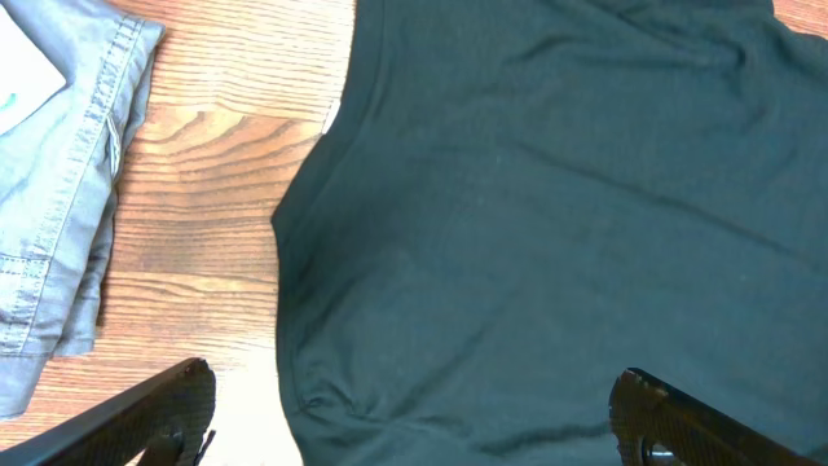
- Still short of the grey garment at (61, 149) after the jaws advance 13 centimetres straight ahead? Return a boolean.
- True
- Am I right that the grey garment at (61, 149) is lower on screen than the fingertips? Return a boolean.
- False.
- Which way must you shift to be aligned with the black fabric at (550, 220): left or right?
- Right.
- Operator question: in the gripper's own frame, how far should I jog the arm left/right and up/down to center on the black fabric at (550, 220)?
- Right 11.4 centimetres, down 7.3 centimetres.
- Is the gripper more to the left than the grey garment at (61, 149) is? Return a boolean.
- False
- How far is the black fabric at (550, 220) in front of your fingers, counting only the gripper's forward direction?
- 25.3 centimetres.
